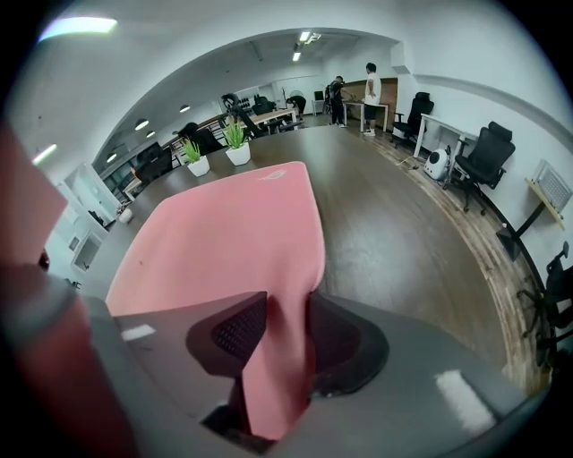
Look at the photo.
- Checking: how far is the mat at <224, 241> from my camera right now?
- Roughly 16.6 cm.
- in the picture how much farther away pixel <176, 198> is than pixel <302, 188>
- 9.4 cm more distance.
- Camera distance of pixel <354, 150>?
- Depth: 28.8 cm.
- What is the depth value of pixel <310, 160>?
- I'd say 28.2 cm.
